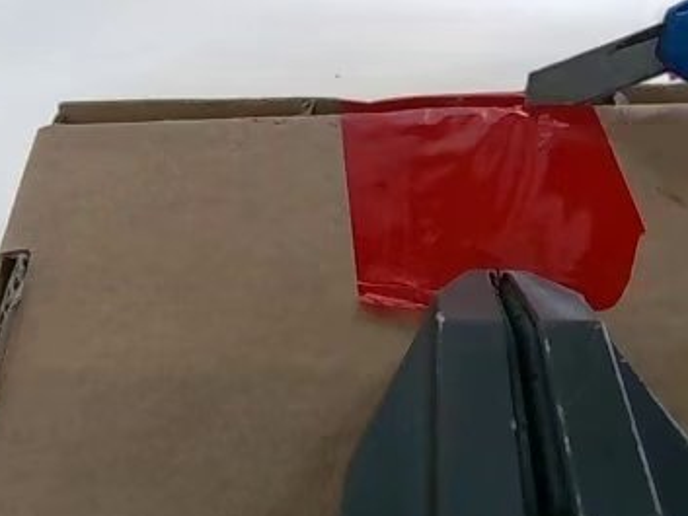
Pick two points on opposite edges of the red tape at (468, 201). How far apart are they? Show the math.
Physical span: about 4.6 cm
Endpoints: (350, 203), (635, 200)
Apparent span = sqrt((635 - 350)^2 + (203 - 200)^2) = 285 px
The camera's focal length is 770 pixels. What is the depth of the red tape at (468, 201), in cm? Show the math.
Depth = focal length * physical span / apparent span = 770 * 4.6 / 285 = 12.4 cm
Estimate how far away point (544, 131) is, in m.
0.135
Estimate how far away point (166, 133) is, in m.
0.128
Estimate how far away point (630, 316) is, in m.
0.112
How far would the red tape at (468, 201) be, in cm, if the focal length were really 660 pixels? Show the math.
Depth = focal length * physical span / apparent span = 660 * 4.6 / 285 = 10.7 cm
